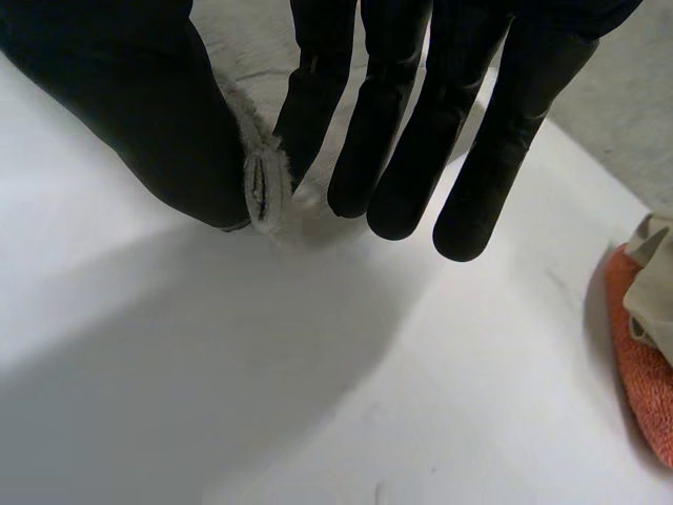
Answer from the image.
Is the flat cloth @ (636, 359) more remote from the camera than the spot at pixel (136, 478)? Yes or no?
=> Yes
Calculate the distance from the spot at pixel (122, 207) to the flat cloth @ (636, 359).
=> 26.7 cm
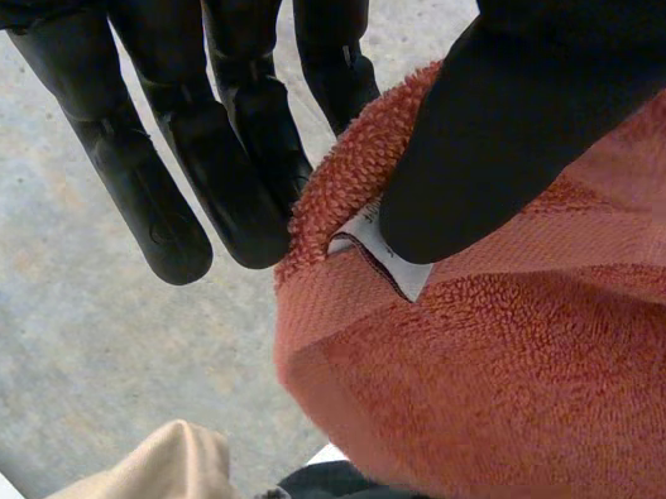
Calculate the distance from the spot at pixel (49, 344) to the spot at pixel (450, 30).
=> 63.7 cm
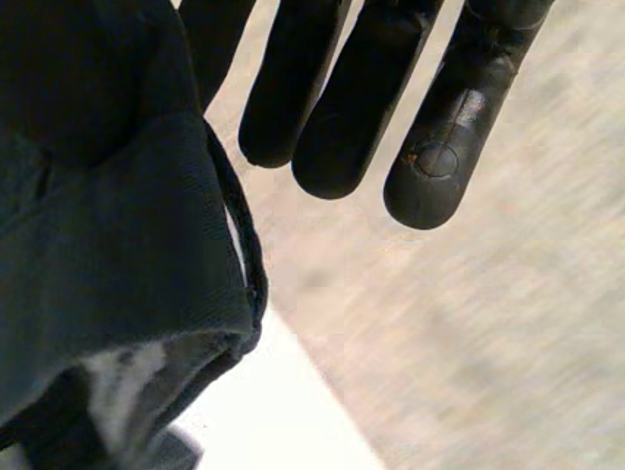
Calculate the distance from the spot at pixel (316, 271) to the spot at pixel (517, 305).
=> 22.1 cm
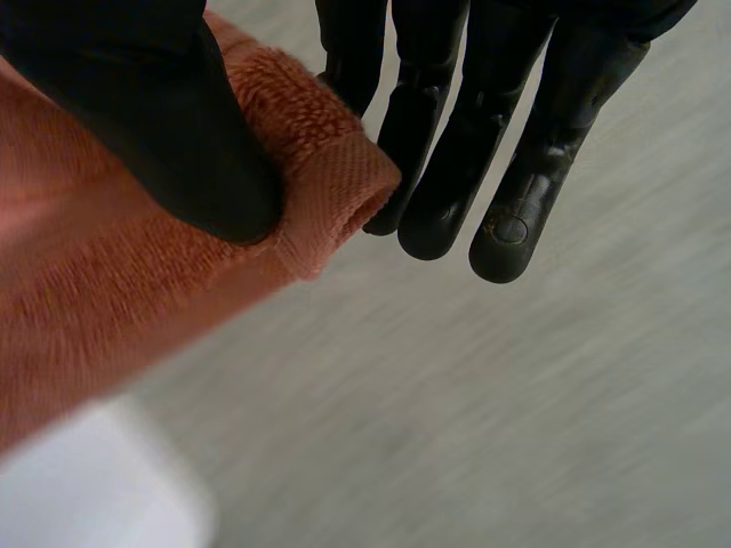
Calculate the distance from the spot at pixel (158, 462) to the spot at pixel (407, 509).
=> 34.3 cm
